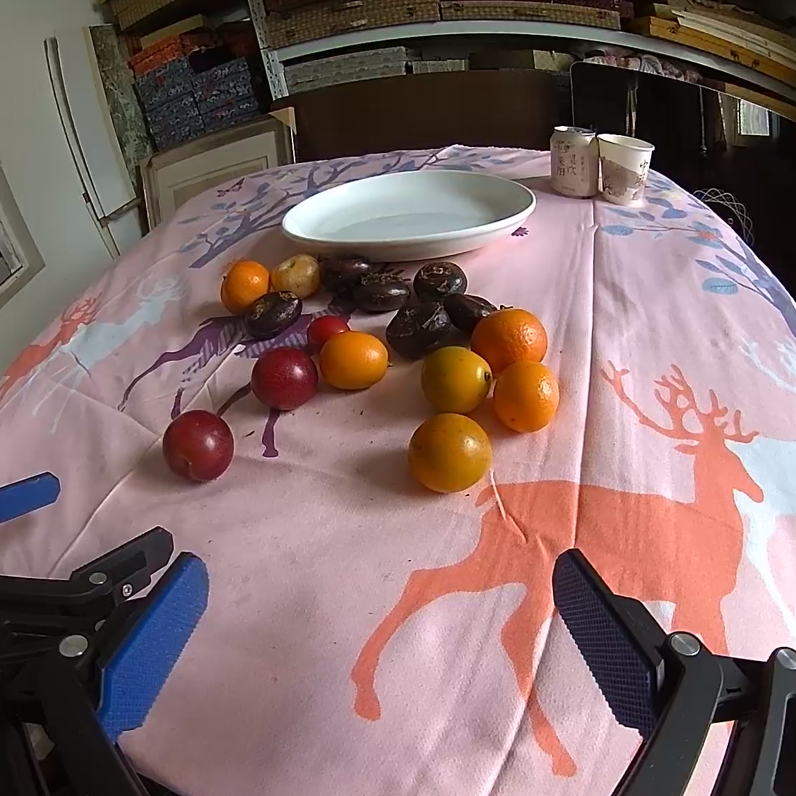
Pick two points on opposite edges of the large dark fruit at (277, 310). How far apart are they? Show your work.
Physical size: about 4.7 cm
Endpoints: (246, 329), (299, 297)
Size in pixels = sqrt((299 - 246)^2 + (329 - 297)^2) = 62 px
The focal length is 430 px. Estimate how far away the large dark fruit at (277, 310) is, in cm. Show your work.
Depth = focal length * physical size / size in pixels = 430 * 4.7 / 62 = 32.6 cm
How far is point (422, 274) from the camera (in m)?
0.306
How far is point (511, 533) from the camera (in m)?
0.180
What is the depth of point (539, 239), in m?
0.366
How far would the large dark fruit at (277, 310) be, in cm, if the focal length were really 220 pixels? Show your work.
Depth = focal length * physical size / size in pixels = 220 * 4.7 / 62 = 16.7 cm
